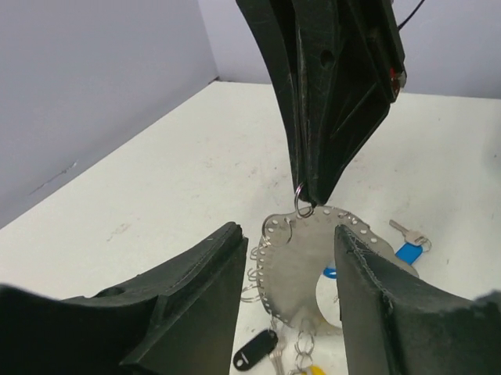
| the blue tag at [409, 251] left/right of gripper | right |
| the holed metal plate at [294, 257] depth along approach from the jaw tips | 0.9 inches |
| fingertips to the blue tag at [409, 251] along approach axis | 4.5 inches |
